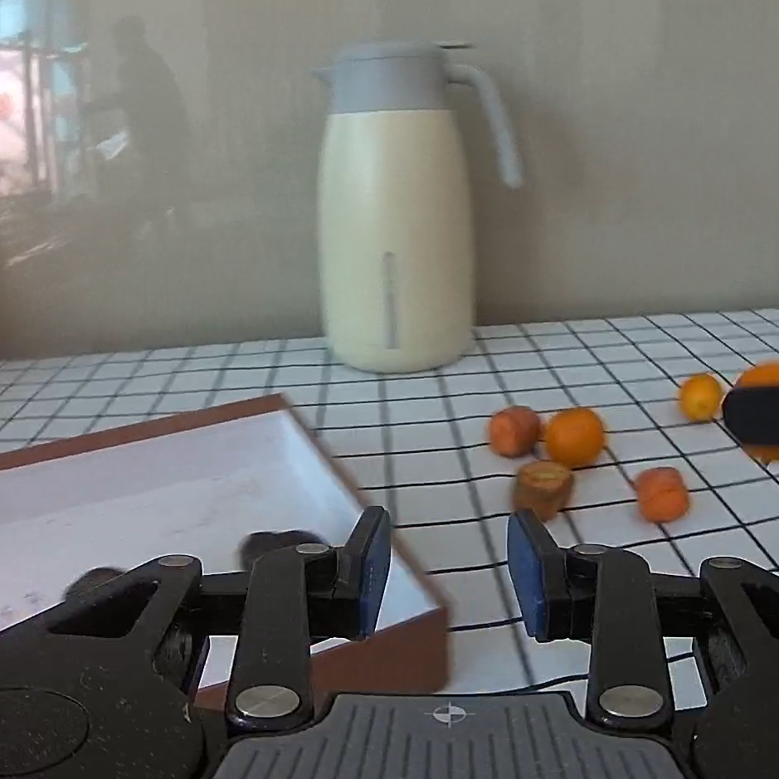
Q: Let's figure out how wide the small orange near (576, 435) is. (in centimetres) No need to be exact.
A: That'd be about 4 centimetres.
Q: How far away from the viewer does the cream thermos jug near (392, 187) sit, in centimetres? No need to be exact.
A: About 46 centimetres.
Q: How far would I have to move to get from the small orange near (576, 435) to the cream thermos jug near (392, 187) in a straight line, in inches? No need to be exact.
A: My estimate is 9 inches.
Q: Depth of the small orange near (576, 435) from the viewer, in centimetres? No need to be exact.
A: Looks like 36 centimetres.
